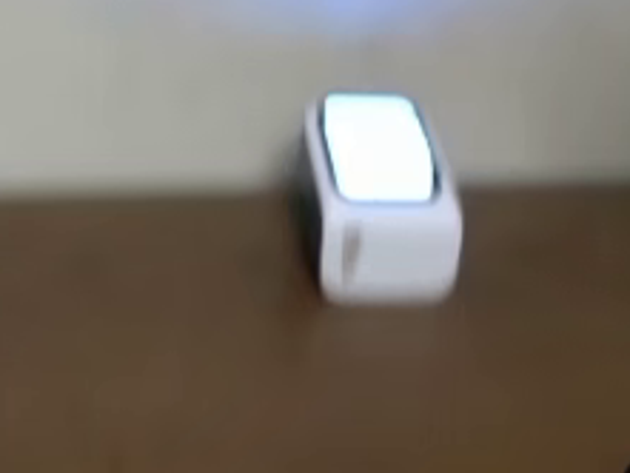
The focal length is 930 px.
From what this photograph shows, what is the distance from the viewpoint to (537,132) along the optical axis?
0.771m

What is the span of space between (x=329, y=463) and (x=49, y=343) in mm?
175

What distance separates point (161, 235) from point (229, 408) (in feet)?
0.584

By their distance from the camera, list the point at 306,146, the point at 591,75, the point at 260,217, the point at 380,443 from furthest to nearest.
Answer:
the point at 591,75, the point at 260,217, the point at 306,146, the point at 380,443

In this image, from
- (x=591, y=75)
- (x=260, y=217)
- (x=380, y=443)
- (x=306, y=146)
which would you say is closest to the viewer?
(x=380, y=443)

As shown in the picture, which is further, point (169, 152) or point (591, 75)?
point (591, 75)

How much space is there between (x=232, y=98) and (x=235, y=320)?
18.7cm

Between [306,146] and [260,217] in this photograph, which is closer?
[306,146]

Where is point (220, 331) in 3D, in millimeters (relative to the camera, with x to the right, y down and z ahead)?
(-59, 57, 562)

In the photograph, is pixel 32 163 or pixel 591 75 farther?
pixel 591 75

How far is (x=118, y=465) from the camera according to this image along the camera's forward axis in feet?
1.497

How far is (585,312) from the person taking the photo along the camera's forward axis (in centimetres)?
63.8

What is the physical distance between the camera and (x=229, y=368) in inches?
21.04

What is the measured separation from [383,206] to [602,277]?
0.598 ft

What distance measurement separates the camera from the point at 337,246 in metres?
0.582

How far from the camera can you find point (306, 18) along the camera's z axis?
66.3cm

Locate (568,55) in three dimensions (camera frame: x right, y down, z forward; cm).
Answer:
(18.8, -13.9, 74.0)

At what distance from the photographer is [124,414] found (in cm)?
48.8

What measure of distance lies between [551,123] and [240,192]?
0.254 meters

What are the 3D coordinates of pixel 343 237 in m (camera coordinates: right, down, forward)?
(0.015, 0.000, 0.580)

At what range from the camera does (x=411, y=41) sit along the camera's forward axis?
2.283ft

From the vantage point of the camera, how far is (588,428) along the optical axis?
1.766 ft

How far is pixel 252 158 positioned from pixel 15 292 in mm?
223
